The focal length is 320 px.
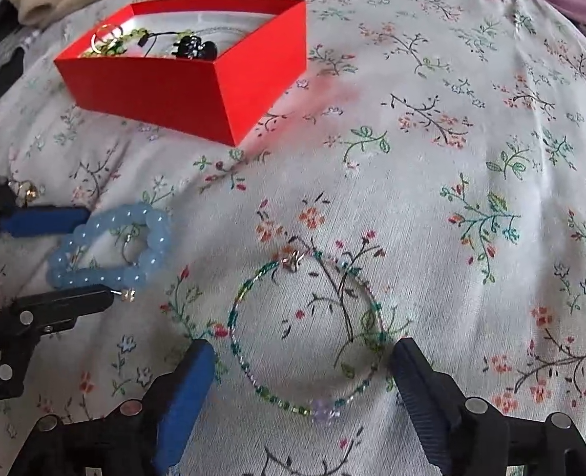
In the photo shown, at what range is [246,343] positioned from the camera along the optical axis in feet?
0.377

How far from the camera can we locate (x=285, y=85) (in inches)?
7.46

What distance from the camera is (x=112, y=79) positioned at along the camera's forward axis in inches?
6.34

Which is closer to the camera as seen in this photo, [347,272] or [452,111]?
[347,272]

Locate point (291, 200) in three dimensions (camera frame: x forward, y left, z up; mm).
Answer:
(140, 1, 17)

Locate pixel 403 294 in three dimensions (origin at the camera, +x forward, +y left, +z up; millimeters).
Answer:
(119, -44, -22)

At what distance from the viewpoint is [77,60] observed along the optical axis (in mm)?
156

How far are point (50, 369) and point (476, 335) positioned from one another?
0.199 m

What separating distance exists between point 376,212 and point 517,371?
0.094m

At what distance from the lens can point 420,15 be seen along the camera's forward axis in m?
0.230

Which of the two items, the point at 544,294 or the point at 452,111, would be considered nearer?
the point at 544,294

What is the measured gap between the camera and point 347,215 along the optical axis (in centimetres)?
13.5

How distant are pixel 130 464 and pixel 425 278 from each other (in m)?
0.121

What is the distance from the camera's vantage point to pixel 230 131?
15.9 cm

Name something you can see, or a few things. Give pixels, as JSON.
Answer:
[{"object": "thin beaded bracelet", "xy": [307, 332]}]

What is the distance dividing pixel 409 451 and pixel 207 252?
116 mm

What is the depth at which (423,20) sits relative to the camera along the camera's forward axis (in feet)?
0.736
